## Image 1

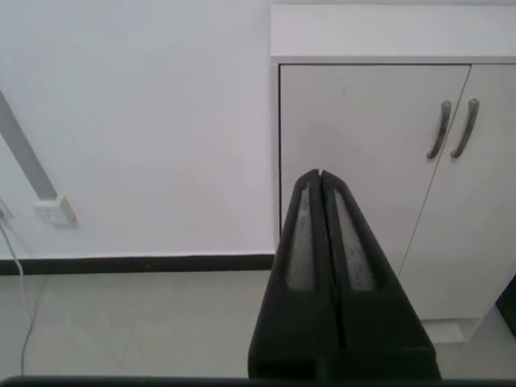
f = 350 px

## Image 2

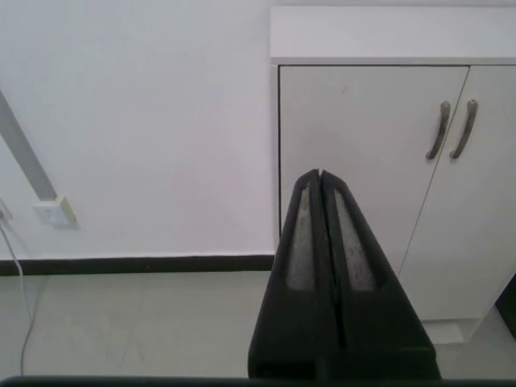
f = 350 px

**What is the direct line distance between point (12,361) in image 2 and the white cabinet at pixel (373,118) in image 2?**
Just about 100.7 cm.

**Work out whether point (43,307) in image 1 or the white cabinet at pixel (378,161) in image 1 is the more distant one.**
Point (43,307) in image 1 is the farther one.

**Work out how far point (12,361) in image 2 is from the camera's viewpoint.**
It's 91.0 cm away.

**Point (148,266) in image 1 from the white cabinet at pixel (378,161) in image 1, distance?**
Roughly 78.2 cm.

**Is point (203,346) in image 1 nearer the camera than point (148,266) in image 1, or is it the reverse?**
The nearer one is point (203,346) in image 1.

